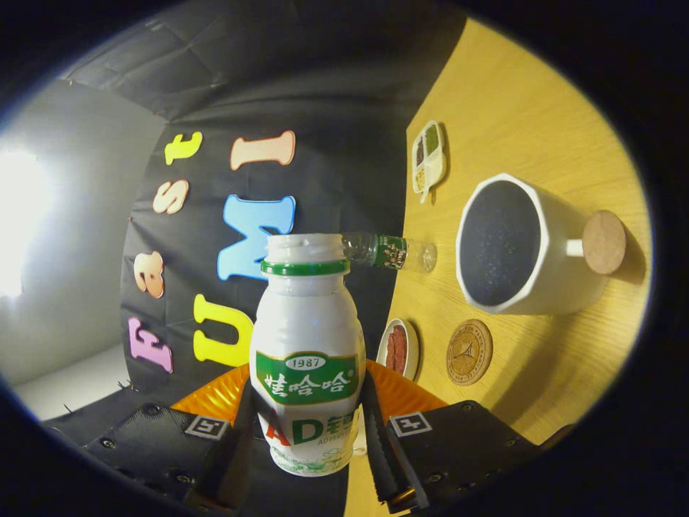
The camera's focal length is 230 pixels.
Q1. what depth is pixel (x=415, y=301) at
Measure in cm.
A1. 40.2 cm

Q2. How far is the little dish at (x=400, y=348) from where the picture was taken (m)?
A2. 0.342 m

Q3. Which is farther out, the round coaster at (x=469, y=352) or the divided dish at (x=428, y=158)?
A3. The divided dish

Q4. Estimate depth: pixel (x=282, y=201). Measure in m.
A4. 0.805 m

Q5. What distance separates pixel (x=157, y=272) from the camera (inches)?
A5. 31.4 in

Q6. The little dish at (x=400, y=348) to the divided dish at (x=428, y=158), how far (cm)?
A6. 41.1 cm

